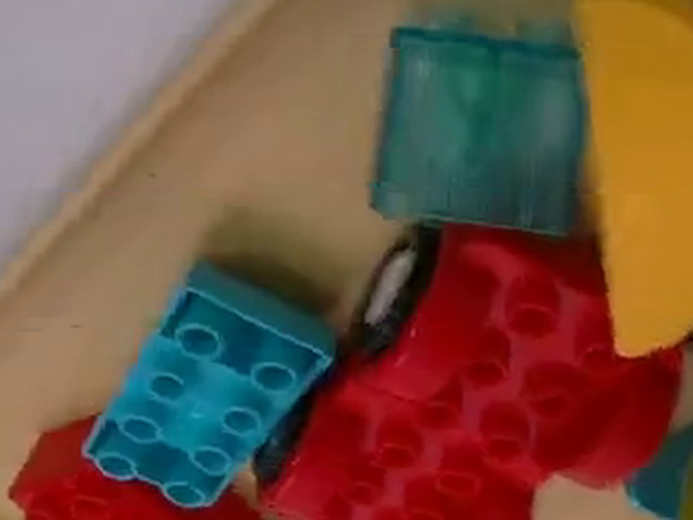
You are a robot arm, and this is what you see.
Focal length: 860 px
Input: Depth comparison between the red wheeled block vehicle and the curved yellow block at (654, 151): which is farther? Answer in a sentence.
Output: Comparing how far the red wheeled block vehicle and the curved yellow block at (654, 151) are from the camera, the farther is the red wheeled block vehicle.
Input: I want to know how far the translucent teal block at (479, 130) is from the camera. Answer in a sentence.
Output: The depth at the translucent teal block at (479, 130) is 13.7 centimeters.
Input: The light-blue studded brick width? Answer in a sentence.
Output: The physical width of the light-blue studded brick comes out to 3.2 centimeters.
